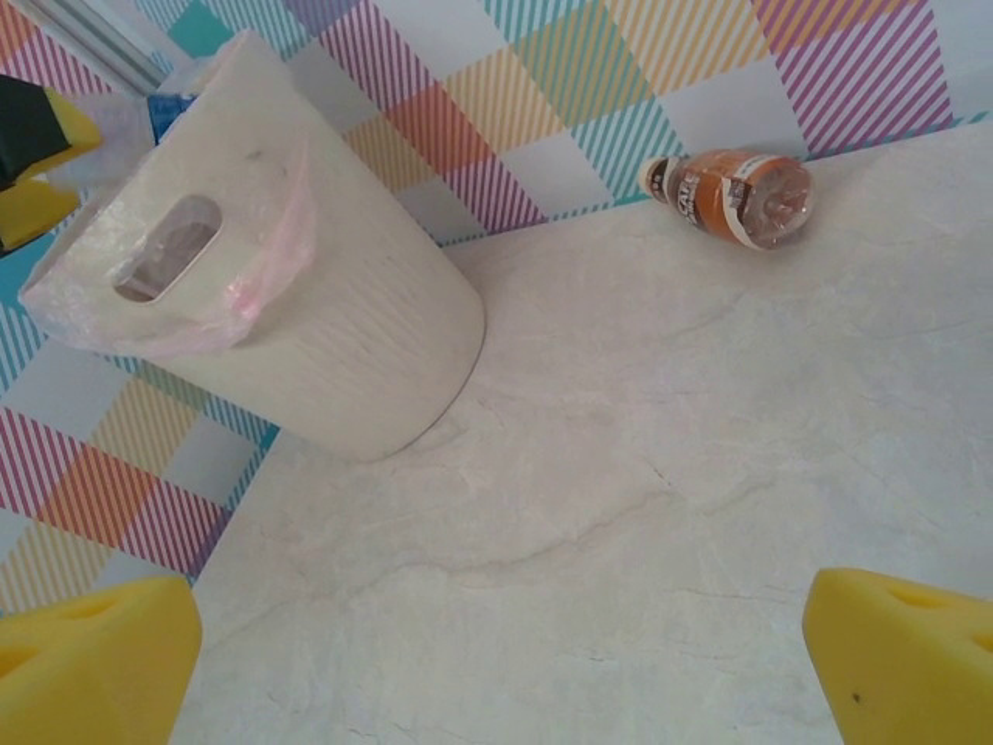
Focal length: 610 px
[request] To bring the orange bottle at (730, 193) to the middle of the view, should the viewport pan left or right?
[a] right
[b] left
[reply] [a]
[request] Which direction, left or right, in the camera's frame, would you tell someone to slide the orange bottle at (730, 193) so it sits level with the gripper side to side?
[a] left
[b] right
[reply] [a]
